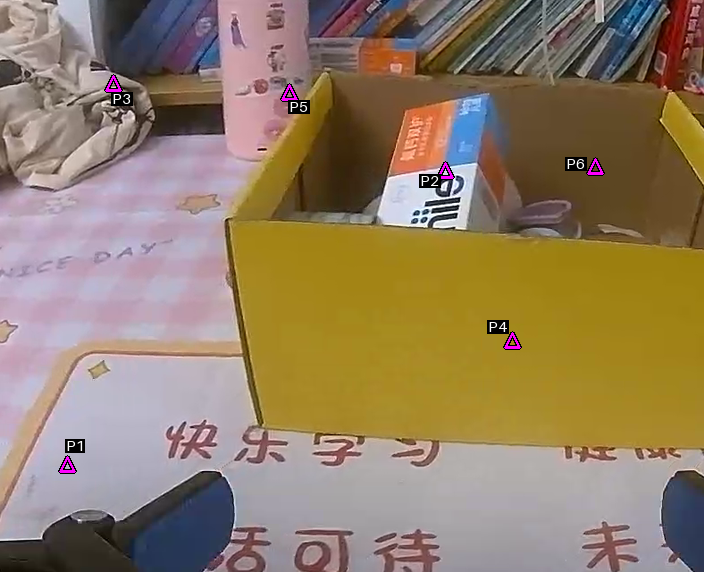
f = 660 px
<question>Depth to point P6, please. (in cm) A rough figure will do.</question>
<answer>43</answer>
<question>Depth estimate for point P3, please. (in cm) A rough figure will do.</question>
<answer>62</answer>
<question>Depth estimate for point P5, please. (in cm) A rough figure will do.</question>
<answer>57</answer>
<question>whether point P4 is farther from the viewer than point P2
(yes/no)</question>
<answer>No.</answer>
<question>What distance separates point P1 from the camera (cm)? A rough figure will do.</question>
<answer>31</answer>
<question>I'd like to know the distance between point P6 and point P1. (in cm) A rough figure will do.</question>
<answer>37</answer>
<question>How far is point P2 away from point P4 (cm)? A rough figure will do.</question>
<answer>11</answer>
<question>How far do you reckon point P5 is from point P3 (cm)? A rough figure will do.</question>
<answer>19</answer>
